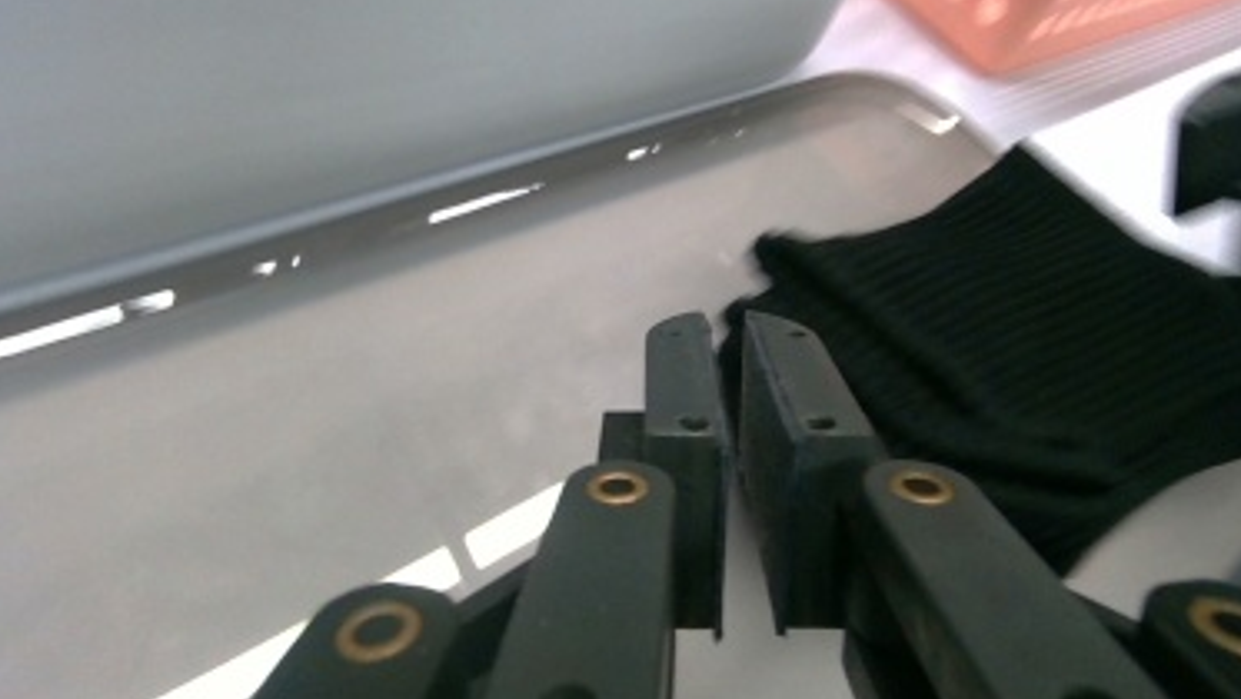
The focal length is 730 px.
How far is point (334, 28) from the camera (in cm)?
13.0
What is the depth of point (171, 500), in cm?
12.7
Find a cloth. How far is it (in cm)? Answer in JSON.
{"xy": [1023, 371], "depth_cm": 18.3}
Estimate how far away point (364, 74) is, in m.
0.142
